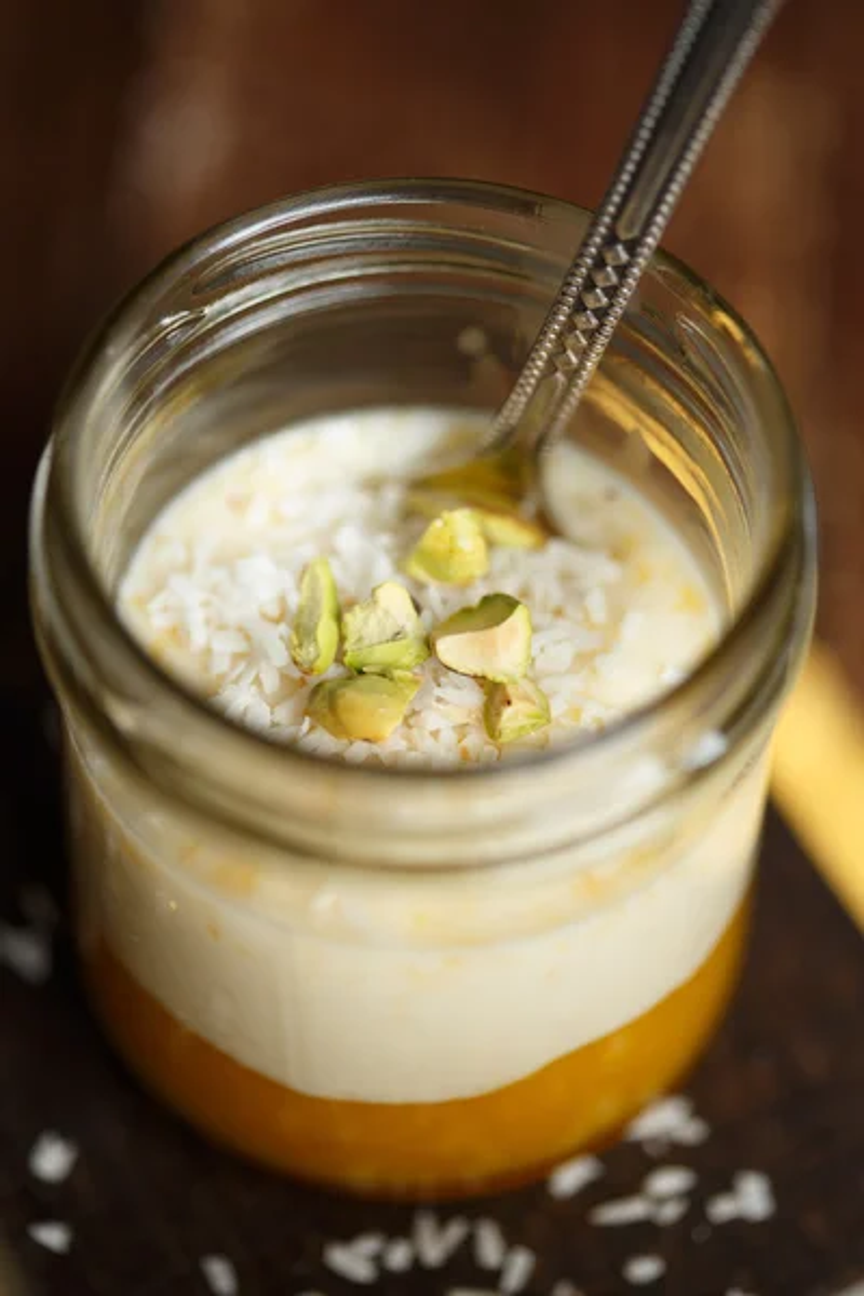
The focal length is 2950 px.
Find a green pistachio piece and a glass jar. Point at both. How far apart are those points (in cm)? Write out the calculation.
Green pistachio piece: at (316, 618), depth ≈ 29.6 cm
Glass jar: at (361, 873), depth ≈ 27.2 cm
Difference across the image ≈ 2.4 cm
Depth difference = 29.6 - 27.2 = 2.4 cm
Straight-line distance = √(difference across the image² + depth difference²) = √(2.4² + 2.4²) = 3.4 cm
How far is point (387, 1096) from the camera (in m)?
0.30
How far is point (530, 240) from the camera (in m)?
0.31
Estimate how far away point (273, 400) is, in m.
0.34
